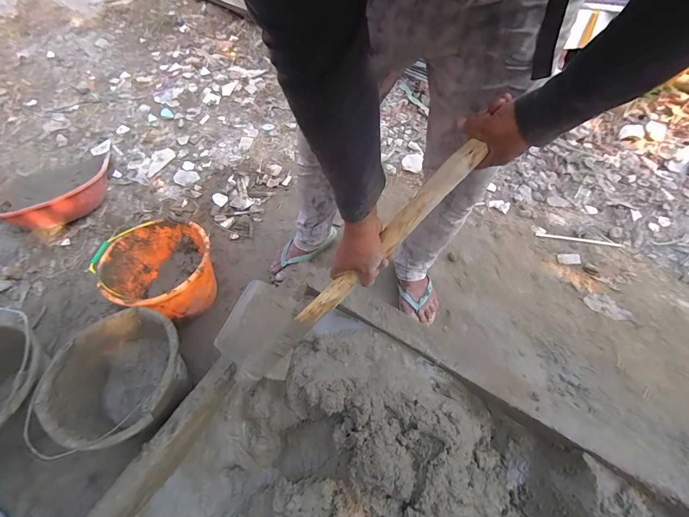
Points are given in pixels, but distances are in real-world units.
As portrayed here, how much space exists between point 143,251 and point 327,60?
0.942 meters

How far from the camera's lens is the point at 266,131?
1.503 meters

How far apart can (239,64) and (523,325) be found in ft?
5.920

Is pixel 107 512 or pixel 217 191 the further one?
pixel 217 191

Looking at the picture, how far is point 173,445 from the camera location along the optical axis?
0.762 metres

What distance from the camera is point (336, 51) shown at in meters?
0.335

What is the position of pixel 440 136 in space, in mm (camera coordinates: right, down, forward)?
(171, -216, 608)

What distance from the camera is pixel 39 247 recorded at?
1.223m

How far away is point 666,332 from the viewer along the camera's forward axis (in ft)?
3.123

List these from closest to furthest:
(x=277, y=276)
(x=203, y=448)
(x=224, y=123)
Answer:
1. (x=203, y=448)
2. (x=277, y=276)
3. (x=224, y=123)

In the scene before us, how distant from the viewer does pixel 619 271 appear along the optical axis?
106.2 centimetres

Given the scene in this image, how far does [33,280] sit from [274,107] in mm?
1140

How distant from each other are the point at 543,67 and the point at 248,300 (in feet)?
2.346

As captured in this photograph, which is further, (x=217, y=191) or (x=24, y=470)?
(x=217, y=191)

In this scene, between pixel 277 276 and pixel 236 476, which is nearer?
pixel 236 476

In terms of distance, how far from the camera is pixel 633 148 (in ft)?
4.266

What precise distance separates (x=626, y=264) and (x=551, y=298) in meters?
0.286

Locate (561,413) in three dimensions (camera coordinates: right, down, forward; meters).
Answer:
(0.481, 0.344, 0.758)

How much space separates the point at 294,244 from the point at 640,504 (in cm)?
101.7

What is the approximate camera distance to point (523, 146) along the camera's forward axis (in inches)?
17.49

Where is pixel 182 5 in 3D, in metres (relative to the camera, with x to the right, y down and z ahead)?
(-0.982, -1.533, 2.069)

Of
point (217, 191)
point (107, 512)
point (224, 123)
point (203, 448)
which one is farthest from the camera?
point (224, 123)

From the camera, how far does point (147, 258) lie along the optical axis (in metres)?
1.059
